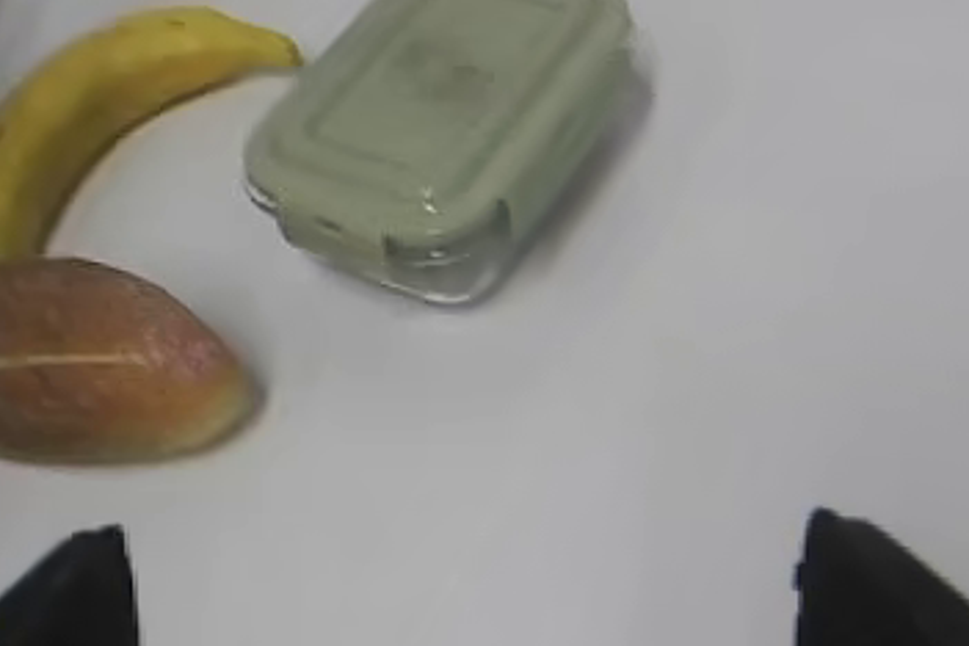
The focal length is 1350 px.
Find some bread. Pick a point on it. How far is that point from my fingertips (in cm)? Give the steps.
Where the fingertips would meet: at (463, 619), depth ≈ 12.1 cm
Bread: at (86, 365), depth ≈ 42.5 cm
Forward = object depth − fingertip depth = 42.5 − 12.1 = 30.4 cm
Right of the fingertips ≈ -12.1 cm
Down from the fingertips ≈ -1.6 cm
Straight-line distance = √(forward² + right² + down²) = √(30.4² + (-12.1)² + (-1.6)²) = 32.8 cm
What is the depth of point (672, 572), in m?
0.403
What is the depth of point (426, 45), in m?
0.485
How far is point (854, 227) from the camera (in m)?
0.477
